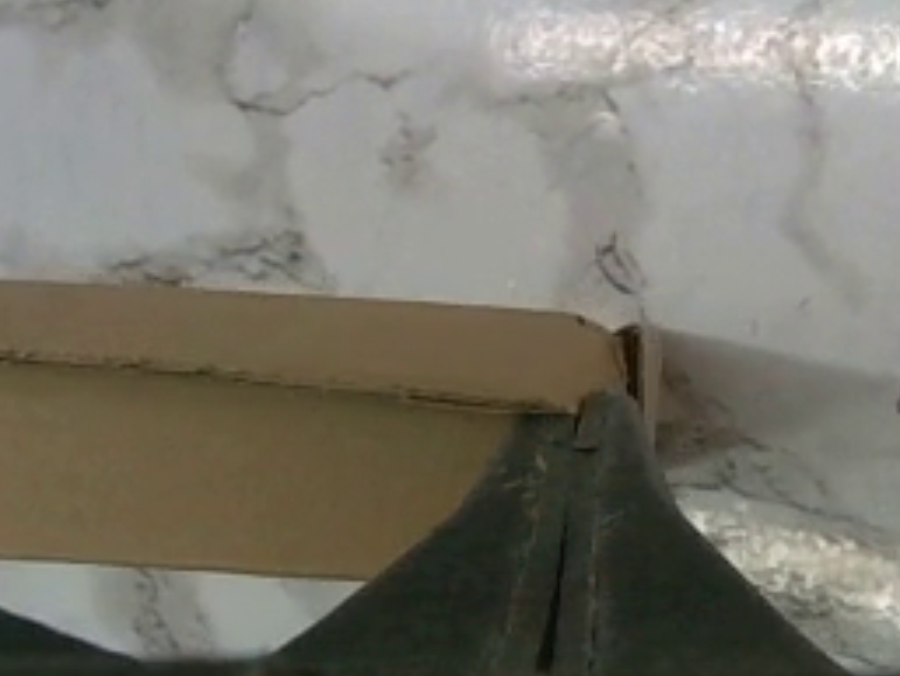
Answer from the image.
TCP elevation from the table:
13cm
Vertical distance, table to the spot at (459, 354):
12cm
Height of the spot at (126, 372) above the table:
14cm
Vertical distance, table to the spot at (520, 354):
12cm
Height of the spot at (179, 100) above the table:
0cm
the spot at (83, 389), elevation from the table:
15cm
